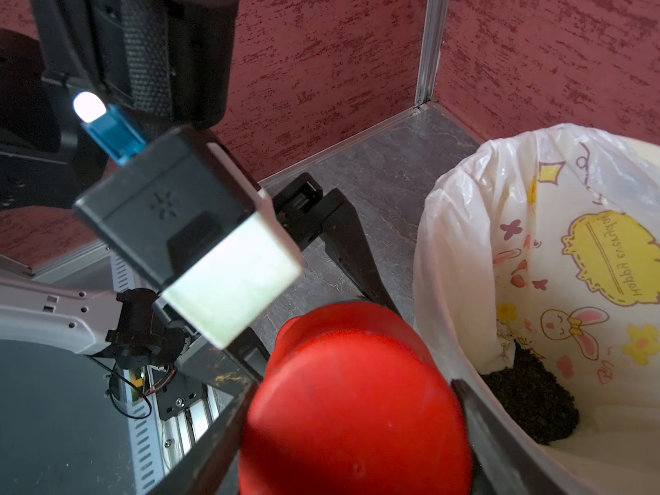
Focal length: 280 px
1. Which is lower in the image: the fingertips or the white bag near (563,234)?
The fingertips are lower in the image.
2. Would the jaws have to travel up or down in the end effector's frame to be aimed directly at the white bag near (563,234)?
It's down.
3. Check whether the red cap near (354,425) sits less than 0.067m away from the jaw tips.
yes
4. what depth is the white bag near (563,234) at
Maybe 0.271m.
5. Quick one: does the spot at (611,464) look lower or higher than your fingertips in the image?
In the image, the spot at (611,464) appears lower than the fingertips.
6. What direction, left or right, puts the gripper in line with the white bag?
Going by the photo, right.
